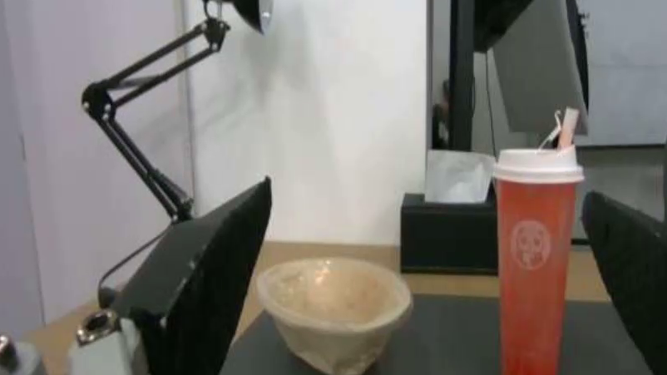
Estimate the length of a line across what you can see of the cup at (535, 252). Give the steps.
Real size ≈ 7.0 cm
Edge pixels: (497, 254), (568, 251)
Apparent size = √((568 - 497)² + (254 - 251)²) = 71 px
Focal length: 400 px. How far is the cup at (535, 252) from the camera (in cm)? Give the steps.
Distance = focal length × real size / apparent size = 400 × 7.0 / 71 = 39.4 cm
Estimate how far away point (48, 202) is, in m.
0.94
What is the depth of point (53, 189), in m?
0.94
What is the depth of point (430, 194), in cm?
76.6
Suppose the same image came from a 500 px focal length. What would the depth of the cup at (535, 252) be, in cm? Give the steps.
Distance = focal length × real size / apparent size = 500 × 7.0 / 71 = 49.3 cm
